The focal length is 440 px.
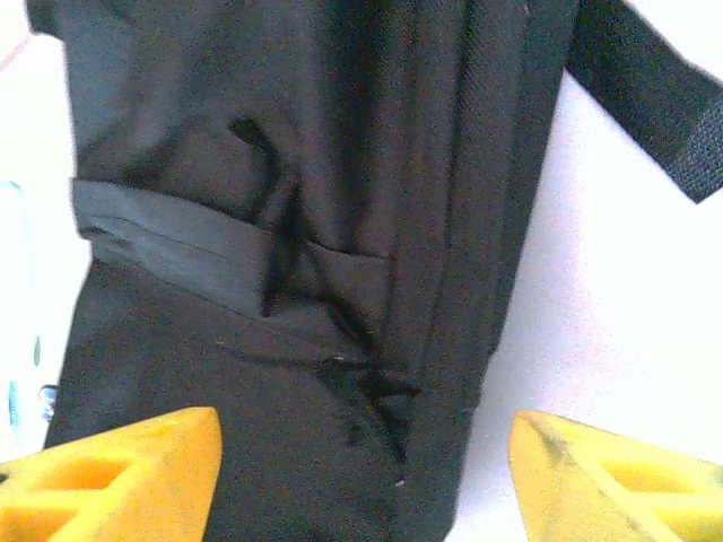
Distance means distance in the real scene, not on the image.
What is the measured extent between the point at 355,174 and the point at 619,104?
9.5 cm

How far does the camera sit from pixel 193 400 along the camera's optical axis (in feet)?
0.819

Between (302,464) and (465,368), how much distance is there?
10.5 centimetres

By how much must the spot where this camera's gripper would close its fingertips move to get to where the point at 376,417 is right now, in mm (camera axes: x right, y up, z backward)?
(6, -23, -78)

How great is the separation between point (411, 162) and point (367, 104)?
0.026 meters

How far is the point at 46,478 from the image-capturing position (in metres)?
0.064

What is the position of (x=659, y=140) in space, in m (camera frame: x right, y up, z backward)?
(0.100, 0.043, -0.146)

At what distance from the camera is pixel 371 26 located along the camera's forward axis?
14.4 cm

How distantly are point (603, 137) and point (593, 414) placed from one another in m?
0.102

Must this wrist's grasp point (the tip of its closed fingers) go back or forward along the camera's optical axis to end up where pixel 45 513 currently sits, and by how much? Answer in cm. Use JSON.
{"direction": "back", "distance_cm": 3.4}

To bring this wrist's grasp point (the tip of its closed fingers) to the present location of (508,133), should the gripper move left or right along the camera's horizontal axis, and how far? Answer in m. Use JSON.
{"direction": "right", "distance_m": 0.043}

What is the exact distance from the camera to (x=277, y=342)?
207 mm

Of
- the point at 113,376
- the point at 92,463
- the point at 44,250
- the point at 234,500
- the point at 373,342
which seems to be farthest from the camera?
the point at 44,250

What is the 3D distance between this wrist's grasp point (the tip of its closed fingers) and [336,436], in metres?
0.103

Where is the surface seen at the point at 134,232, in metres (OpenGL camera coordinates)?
(-0.121, 0.020, -0.240)

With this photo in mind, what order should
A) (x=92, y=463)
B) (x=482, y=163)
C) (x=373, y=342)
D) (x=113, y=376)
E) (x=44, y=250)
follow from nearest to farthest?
(x=92, y=463) → (x=482, y=163) → (x=373, y=342) → (x=113, y=376) → (x=44, y=250)

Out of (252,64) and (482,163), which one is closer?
(482,163)

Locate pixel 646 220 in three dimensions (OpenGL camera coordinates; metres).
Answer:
(0.099, 0.017, -0.151)

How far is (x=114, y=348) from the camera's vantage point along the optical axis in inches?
11.16

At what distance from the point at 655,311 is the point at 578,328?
1.00 inches

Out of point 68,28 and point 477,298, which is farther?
point 68,28

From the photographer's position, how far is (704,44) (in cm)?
13.9

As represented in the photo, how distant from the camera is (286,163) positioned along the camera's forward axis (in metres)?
0.181

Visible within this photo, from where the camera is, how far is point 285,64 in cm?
16.8

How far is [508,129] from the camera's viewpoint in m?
0.131

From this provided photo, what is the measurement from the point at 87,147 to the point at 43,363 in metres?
0.332

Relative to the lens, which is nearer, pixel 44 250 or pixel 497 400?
pixel 497 400
